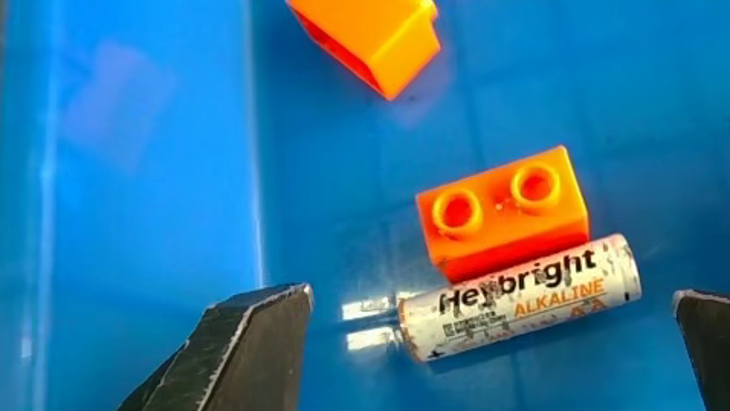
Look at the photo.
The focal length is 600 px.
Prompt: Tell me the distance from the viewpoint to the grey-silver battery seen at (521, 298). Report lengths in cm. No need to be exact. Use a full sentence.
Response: In this image, the depth of the grey-silver battery seen at (521, 298) is roughly 12 cm.

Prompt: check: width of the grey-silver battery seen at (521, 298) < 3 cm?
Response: Yes

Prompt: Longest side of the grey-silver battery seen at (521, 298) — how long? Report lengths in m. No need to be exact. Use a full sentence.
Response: Judging from the image, the grey-silver battery seen at (521, 298) is about 0.05 m long.

